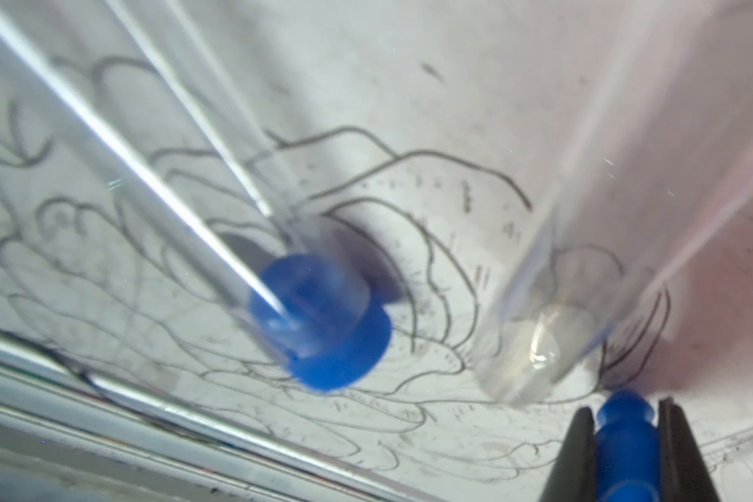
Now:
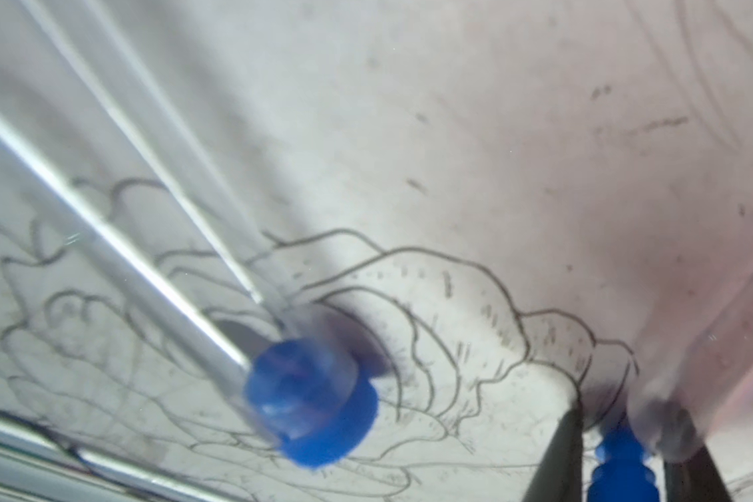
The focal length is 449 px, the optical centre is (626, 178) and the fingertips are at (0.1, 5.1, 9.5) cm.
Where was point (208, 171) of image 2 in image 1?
[198, 49]
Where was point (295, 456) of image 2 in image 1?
[306, 382]
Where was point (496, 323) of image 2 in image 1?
[518, 243]
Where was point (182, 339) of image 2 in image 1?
[185, 255]
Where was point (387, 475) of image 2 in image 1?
[401, 410]
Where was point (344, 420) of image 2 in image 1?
[356, 344]
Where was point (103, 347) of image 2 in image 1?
[102, 263]
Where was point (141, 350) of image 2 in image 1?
[142, 267]
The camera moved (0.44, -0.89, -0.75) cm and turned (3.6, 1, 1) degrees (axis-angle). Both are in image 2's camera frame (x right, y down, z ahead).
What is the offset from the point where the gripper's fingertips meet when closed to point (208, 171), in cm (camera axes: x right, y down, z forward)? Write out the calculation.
Match in image 1: (198, 49)
Lens distortion: small, but non-square pixels can throw off triangulation
Depth: about 6.0 cm
Right of the camera = (x - centre x) * depth / focal length = (208 - 626) * 6.0 / 449 = -5.6 cm
Down from the camera = (y - centre y) * depth / focal length = (171 - 178) * 6.0 / 449 = -0.1 cm
Offset = (right, down, depth) - fingertips = (-5.6, -0.1, 6.0) - (0.1, 5.1, 9.5) = (-5.7, -5.2, -3.5) cm
Is that point where the fingertips would close? no
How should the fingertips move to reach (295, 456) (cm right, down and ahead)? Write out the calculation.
Match in image 1: (306, 382)
Lens distortion: small, but non-square pixels can throw off triangulation
Depth: about 7.7 cm
Right of the camera: about -5.7 cm
Down from the camera: about 4.4 cm
Offset = (right, down, depth) - fingertips = (-5.7, 4.4, 7.7) - (0.1, 5.1, 9.5) = (-5.8, -0.7, -1.8) cm
Is that point where the fingertips would close? no
